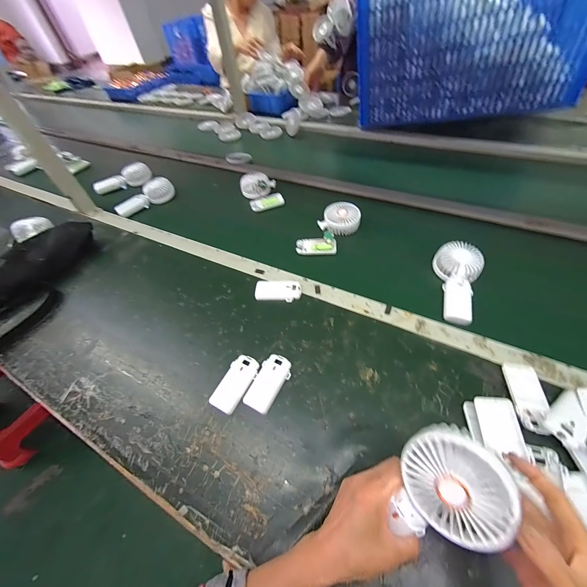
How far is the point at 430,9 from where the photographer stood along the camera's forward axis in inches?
31.31

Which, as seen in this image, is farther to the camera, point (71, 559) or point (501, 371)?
point (71, 559)

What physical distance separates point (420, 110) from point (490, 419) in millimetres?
1059

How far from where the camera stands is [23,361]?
534 millimetres

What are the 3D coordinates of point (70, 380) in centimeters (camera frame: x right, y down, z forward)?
(-41.2, 16.0, 49.1)

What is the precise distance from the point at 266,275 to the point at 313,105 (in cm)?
105.0

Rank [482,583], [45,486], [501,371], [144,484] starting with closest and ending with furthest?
[482,583] < [144,484] < [501,371] < [45,486]

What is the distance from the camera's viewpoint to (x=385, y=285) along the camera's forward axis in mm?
739

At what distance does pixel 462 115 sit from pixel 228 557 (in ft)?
4.371

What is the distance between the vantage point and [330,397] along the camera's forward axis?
425 millimetres

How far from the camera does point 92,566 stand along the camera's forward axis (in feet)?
3.015

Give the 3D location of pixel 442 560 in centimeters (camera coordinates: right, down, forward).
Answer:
(16.9, 30.4, 30.3)

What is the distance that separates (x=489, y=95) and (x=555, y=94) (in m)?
0.175

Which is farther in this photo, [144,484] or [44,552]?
[44,552]

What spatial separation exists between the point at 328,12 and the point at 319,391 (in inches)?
64.51

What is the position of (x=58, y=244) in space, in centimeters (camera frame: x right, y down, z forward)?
(-61.2, -12.7, 69.3)

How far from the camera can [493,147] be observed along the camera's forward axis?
903 millimetres

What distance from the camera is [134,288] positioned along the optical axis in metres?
0.619

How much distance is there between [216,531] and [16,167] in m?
1.675

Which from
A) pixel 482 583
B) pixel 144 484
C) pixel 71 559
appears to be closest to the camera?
pixel 482 583

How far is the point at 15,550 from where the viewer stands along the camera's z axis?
3.287ft

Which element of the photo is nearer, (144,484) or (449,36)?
(144,484)

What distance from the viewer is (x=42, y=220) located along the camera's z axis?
31.39 inches
